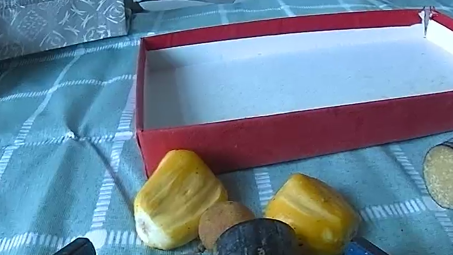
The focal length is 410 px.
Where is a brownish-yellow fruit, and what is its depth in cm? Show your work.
Pixel: (221, 215)
Edges: (198, 237), (243, 204)
Size in pixels = √((243 - 198)² + (237 - 204)²) = 56 px
Real size ≈ 2.4 cm
Distance = focal length · real size / size in pixels = 410 · 2.4 / 56 = 17.6 cm
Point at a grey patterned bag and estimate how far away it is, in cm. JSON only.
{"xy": [41, 1], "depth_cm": 44.0}
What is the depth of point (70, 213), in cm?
21.2
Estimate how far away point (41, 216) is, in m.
0.21
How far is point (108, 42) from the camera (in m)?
0.46
